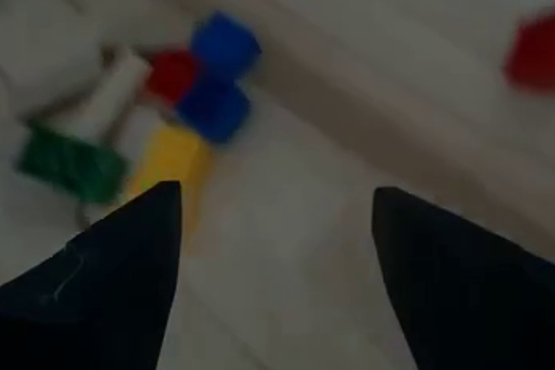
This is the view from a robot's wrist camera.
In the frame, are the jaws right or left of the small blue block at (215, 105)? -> right
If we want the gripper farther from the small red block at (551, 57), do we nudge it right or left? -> left
